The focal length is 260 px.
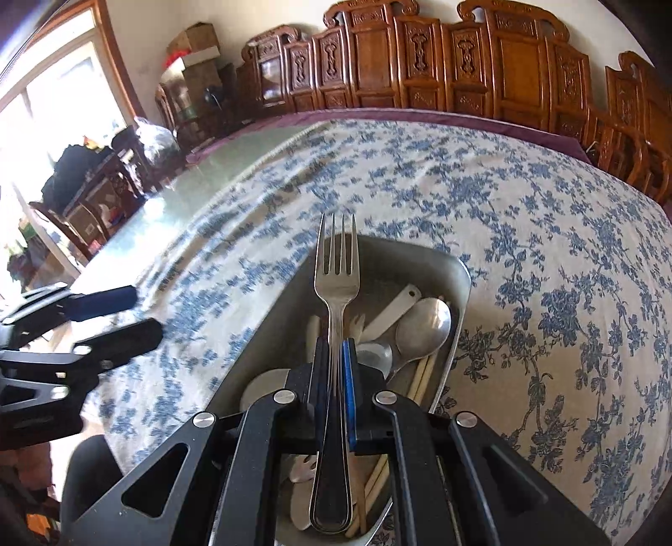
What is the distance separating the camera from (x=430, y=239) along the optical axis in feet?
0.85

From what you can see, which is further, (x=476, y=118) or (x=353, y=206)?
(x=476, y=118)

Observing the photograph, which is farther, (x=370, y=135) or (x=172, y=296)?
(x=370, y=135)

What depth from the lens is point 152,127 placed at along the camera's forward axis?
125.8cm

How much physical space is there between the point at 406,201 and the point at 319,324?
0.673 ft

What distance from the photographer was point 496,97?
0.72 metres

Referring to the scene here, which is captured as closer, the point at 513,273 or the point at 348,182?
the point at 513,273

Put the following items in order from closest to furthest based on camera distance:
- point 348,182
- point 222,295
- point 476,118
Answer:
point 222,295, point 348,182, point 476,118

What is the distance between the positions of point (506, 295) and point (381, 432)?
0.19m

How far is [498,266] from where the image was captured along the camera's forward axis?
0.711ft

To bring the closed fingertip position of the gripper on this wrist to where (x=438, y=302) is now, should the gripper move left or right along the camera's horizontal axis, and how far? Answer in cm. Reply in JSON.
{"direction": "right", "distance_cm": 7.7}

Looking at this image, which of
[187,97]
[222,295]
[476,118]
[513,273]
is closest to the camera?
[513,273]

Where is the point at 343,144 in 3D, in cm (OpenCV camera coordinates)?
(1.8, -28.5, 47.7)

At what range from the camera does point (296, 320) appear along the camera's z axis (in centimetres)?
19.8

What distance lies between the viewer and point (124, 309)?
0.14m

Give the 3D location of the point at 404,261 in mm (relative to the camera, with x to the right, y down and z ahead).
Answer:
(55, -17, 199)

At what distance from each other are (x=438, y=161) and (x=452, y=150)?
0.06 meters

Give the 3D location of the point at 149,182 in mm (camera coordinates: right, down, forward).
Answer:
(-1074, -588, 1136)

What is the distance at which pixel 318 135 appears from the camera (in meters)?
0.54

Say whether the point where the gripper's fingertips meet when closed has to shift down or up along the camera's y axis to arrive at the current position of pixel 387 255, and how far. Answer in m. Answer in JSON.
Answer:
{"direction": "up", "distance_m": 0.059}

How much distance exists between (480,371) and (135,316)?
40.1 centimetres

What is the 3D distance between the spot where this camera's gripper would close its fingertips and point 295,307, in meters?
0.07

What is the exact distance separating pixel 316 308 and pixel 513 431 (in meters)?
0.19

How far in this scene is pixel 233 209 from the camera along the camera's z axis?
39.2cm

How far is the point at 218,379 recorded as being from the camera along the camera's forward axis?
20.4cm

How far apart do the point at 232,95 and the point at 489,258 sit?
77.79 inches

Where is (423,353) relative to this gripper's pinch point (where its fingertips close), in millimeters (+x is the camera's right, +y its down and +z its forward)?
(62, 14, 44)
